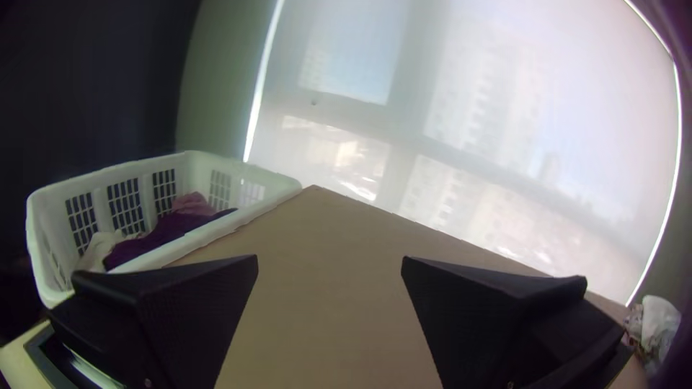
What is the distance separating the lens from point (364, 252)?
0.378 metres

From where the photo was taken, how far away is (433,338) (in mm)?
75

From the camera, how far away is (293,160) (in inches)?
34.58

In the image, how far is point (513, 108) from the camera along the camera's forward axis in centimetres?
55.9

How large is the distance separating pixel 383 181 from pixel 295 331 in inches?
25.03

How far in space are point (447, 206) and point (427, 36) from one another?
540 mm

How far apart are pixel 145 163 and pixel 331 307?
1.933 ft

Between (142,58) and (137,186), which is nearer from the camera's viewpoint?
(137,186)

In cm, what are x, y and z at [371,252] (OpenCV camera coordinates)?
(6.8, 8.3, 38.3)

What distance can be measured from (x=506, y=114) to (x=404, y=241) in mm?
534

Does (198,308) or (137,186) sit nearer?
(198,308)

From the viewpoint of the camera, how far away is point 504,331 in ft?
0.143

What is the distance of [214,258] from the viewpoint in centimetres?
27.8

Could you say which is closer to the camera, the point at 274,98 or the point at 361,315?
the point at 361,315

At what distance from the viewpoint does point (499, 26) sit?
48.1 centimetres

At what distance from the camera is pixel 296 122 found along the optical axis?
83.1 centimetres

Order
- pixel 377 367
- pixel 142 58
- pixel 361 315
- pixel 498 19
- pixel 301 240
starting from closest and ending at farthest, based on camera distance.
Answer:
pixel 377 367 < pixel 361 315 < pixel 301 240 < pixel 498 19 < pixel 142 58

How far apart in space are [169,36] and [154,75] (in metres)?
0.215

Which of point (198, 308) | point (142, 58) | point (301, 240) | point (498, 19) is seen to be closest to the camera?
point (198, 308)

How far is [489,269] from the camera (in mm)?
405

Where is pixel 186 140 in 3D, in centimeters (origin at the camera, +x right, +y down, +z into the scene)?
(-73.5, -30.8, 111.0)

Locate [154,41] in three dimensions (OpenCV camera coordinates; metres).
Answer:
(-0.820, -0.747, 0.774)

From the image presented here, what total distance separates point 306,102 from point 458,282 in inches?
32.28
